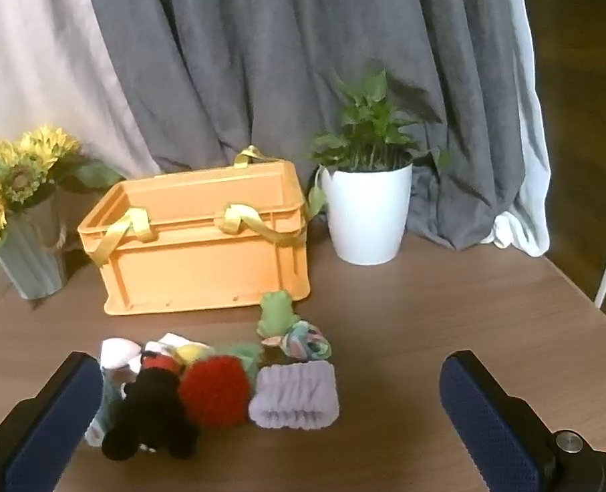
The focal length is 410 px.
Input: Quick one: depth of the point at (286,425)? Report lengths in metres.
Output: Depth: 0.368 m.
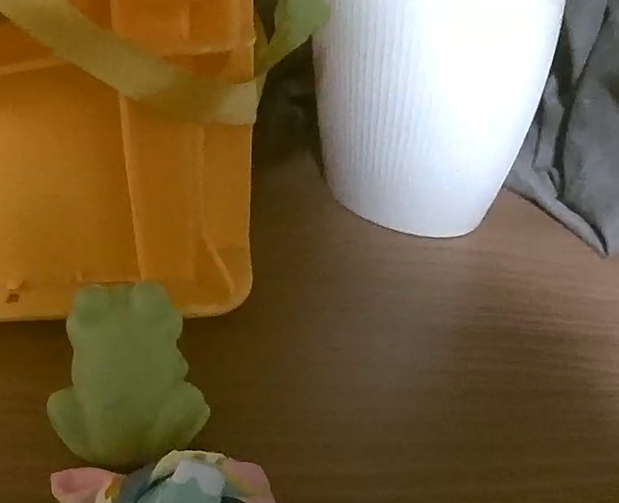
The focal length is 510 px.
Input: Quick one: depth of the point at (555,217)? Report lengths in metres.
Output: Depth: 0.344 m.
